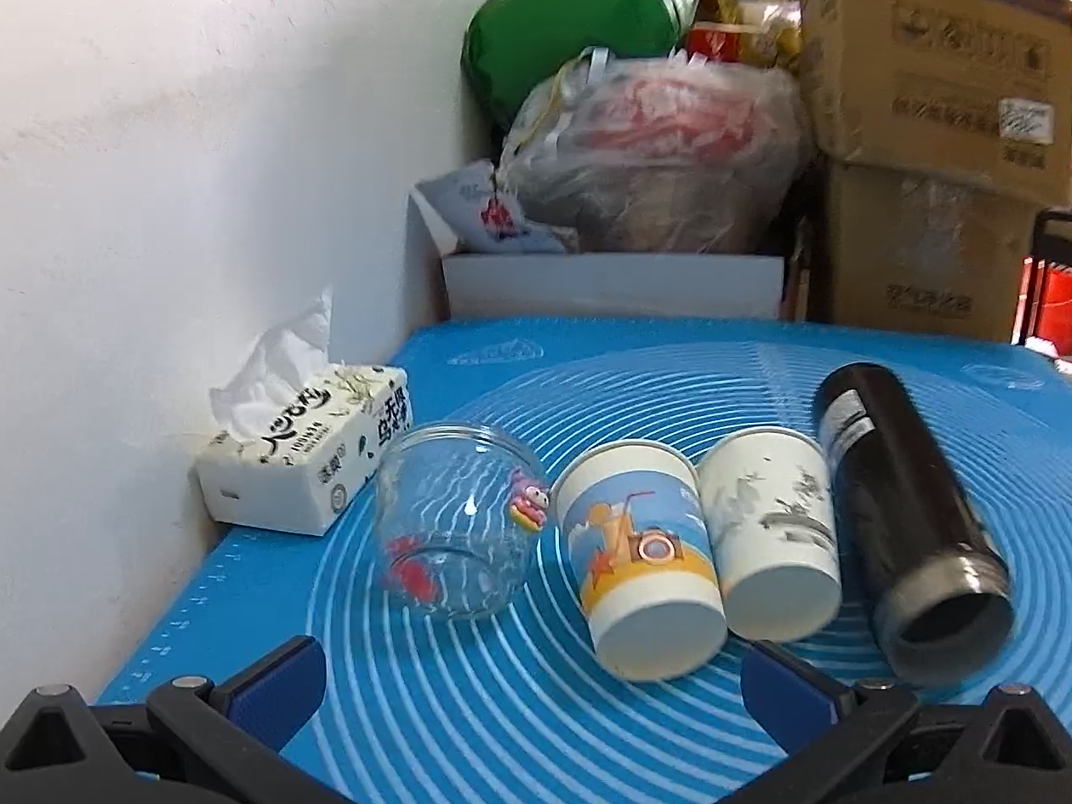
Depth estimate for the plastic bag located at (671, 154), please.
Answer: About 23.1 inches from the camera.
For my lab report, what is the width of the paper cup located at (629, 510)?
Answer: It's about 2.1 inches across.
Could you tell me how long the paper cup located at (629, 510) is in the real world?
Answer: 4.0 inches or so.
